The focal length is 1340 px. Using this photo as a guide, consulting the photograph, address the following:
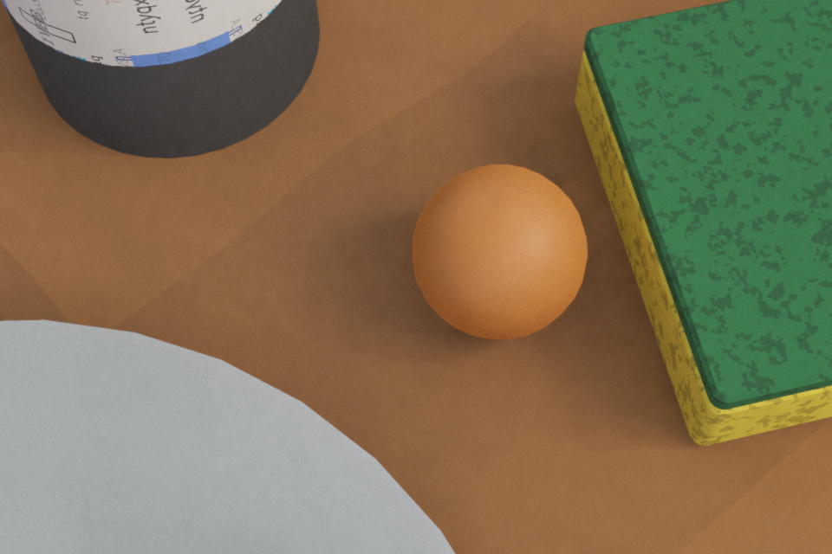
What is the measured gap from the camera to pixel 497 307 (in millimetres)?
290

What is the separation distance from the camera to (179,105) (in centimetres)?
32.0

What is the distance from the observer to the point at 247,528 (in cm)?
28.6

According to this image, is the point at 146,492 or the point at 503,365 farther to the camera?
the point at 503,365

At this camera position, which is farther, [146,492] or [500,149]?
[500,149]

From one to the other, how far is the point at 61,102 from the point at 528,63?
120 millimetres

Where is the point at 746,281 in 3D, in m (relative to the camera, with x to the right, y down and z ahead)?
(0.072, 0.001, 0.290)

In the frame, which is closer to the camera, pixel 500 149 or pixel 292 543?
pixel 292 543

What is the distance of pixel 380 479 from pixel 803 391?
92 mm

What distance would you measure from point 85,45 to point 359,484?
0.115 metres

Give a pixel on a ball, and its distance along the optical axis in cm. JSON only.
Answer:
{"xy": [499, 252], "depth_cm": 28.5}

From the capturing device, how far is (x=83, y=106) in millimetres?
327

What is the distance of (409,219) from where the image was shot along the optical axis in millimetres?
332

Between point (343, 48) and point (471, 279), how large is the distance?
0.316 ft

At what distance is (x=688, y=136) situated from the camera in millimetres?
307

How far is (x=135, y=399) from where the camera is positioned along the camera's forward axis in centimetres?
29.7

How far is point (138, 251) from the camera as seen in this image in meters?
0.329

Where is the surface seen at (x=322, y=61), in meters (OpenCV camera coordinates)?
(-0.025, -0.057, 0.353)
